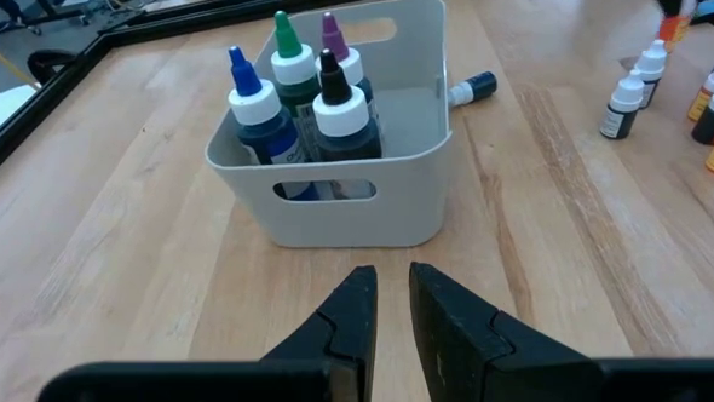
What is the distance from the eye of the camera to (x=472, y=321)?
7.1cm

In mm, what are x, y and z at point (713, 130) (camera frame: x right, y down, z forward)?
(231, -46, 254)

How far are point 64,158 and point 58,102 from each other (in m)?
0.151

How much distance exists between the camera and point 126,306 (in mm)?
258

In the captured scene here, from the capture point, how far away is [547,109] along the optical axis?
31.7 centimetres

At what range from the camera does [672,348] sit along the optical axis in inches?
7.26

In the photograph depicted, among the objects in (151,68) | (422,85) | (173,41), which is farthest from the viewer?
(173,41)

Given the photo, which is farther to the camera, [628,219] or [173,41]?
[173,41]

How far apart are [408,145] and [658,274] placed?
0.180m

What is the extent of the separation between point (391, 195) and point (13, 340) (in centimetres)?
26.9

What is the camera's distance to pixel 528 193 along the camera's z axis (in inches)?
10.34

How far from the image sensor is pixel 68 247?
12.14 inches

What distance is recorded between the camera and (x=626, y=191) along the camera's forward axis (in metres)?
0.249

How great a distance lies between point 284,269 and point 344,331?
0.195 m

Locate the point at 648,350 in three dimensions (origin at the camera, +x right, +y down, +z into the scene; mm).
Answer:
(138, 71, 185)

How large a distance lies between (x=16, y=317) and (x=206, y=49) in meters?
0.393

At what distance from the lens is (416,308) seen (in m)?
0.096

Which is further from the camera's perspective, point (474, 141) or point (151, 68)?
point (151, 68)

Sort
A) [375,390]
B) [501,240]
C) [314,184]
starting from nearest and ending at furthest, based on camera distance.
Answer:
[375,390] < [314,184] < [501,240]

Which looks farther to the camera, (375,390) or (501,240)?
(501,240)

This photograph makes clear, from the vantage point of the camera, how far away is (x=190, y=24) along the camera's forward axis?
0.581 meters

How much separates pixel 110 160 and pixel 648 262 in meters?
0.444

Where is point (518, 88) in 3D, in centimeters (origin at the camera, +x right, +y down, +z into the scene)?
(14.1, -9.7, 34.2)
